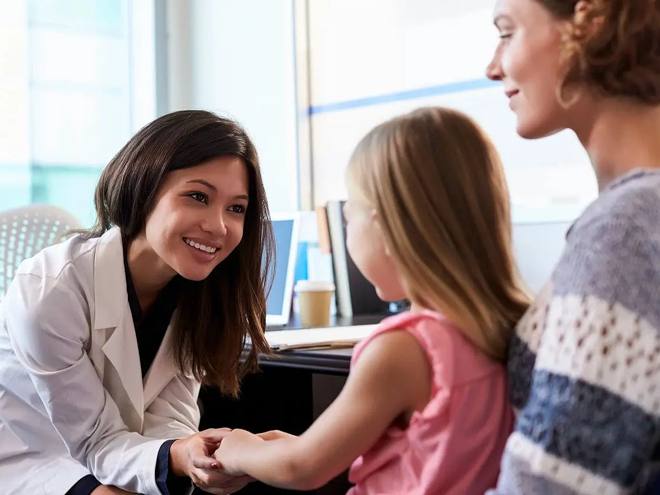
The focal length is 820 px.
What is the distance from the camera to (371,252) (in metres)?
0.92

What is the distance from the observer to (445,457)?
2.73 feet

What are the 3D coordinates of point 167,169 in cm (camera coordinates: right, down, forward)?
(-29, -14, 144)

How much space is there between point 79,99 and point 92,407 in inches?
72.5

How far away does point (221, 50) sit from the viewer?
316 centimetres

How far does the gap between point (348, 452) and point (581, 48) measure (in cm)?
48

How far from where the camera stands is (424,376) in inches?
33.1

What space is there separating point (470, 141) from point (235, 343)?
0.84 metres

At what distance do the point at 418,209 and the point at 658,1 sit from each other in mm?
323

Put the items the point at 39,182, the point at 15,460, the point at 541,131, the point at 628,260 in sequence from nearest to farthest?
the point at 628,260 → the point at 541,131 → the point at 15,460 → the point at 39,182

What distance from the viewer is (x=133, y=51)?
125 inches

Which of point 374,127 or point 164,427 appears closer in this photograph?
point 374,127

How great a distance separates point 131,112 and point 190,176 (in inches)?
72.7

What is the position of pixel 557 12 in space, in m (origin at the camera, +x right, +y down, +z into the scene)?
(0.24, -0.25, 0.86)

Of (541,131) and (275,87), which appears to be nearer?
(541,131)

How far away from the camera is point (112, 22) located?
309cm

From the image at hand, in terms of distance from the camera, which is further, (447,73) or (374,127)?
(447,73)

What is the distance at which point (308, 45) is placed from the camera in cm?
299

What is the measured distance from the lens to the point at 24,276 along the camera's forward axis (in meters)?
1.43

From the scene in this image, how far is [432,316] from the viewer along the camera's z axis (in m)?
0.85

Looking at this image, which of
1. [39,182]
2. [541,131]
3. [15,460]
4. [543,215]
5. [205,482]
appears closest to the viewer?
[541,131]

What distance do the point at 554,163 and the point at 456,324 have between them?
5.19ft

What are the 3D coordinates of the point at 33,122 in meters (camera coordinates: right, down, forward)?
(-1.03, -0.43, 2.81)
